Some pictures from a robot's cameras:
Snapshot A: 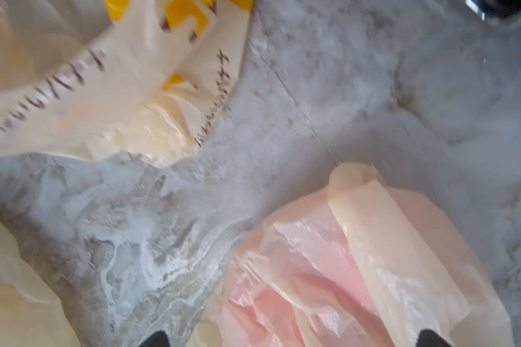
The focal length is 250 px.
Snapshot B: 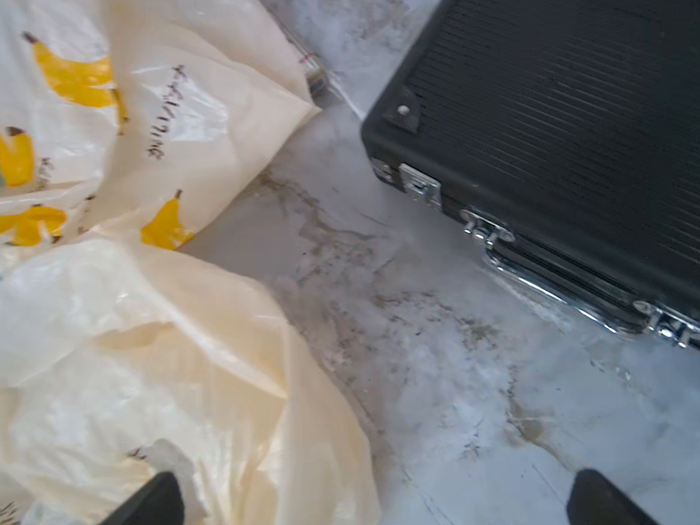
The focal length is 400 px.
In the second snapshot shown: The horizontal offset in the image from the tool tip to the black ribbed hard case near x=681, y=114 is 15.5 centimetres to the right.
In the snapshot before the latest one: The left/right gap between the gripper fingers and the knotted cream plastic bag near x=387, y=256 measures 4.9 centimetres to the right.
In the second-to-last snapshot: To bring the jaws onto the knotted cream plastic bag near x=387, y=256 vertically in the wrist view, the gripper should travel 0.1 centimetres up.
